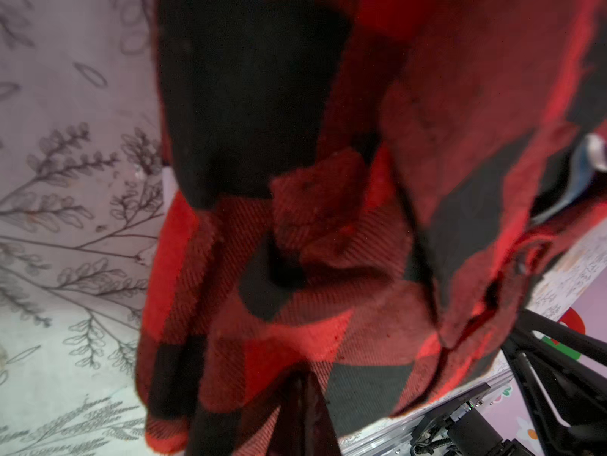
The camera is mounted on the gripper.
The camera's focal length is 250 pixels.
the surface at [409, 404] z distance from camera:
0.133 m
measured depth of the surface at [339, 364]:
0.092 m
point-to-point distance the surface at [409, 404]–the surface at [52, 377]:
0.156 m
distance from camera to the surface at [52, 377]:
0.085 m
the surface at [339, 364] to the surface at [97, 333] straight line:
0.084 m
